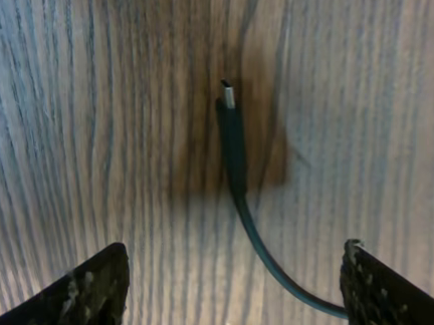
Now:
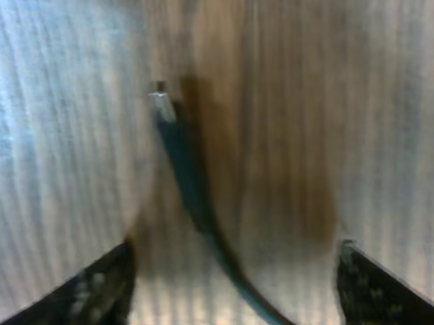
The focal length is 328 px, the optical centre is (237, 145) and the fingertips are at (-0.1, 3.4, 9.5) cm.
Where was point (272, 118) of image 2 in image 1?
[291, 113]
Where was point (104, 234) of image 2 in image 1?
[156, 198]
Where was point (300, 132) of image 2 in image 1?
[309, 121]
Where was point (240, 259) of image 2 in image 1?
[257, 222]
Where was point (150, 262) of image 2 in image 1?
[187, 224]
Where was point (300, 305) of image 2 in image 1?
[299, 264]
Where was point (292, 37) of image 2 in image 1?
[310, 54]
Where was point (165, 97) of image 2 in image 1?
[230, 90]
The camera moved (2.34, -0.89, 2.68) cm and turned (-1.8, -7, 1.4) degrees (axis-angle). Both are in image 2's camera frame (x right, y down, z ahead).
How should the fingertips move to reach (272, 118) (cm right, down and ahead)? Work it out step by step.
Same point in image 1: (291, 113)
Lens distortion: small
With the camera's turn undone = (291, 113) rotated by (1.8, 7, -1.4) degrees = (333, 100)
Disparity in x = 333 - 272 = 61 px
Pixels from centre = 333 - 237 = 96 px
Depth = (focal length × move right - pixels from centre × move ahead) / disparity = (328 × 2.34 - 96 × 2.68) / 61 = (767.52 - 257.28) / 61 = 510.24 / 61 = 8.4 cm
Right of the camera = (x - centre x) × depth / focal length = (272 - 237) × 8.4 / 328 = 0.9 cm
Down from the camera = (y - centre y) × depth / focal length = (118 - 145) × 8.4 / 328 = -0.7 cm
Offset = (right, down, depth) - fingertips = (0.9, -0.7, 8.4) - (-0.1, 3.4, 9.5) = (1.0, -4.1, -1.1) cm
If I closed now, would that point be between the fingertips? no
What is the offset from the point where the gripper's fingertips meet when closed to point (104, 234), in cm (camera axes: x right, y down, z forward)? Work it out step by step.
Same point in image 1: (156, 198)
Lens distortion: small
With the camera's turn undone = (156, 198) rotated by (1.8, 7, -1.4) degrees = (199, 188)
Disparity in x = 199 - 104 = 95 px
Pixels from centre = 199 - 237 = -38 px
Depth = (focal length × move right - pixels from centre × move ahead) / disparity = (328 × 2.34 - (-38) × 2.68) / 95 = (767.52 - (-101.84)) / 95 = 869.36 / 95 = 9.2 cm
Right of the camera = (x - centre x) × depth / focal length = (104 - 237) × 9.2 / 328 = -3.7 cm
Down from the camera = (y - centre y) × depth / focal length = (234 - 145) × 9.2 / 328 = 2.5 cm
Offset = (right, down, depth) - fingertips = (-3.7, 2.5, 9.2) - (-0.1, 3.4, 9.5) = (-3.6, -0.9, -0.3) cm
If I closed now, would that point be between the fingertips? maybe
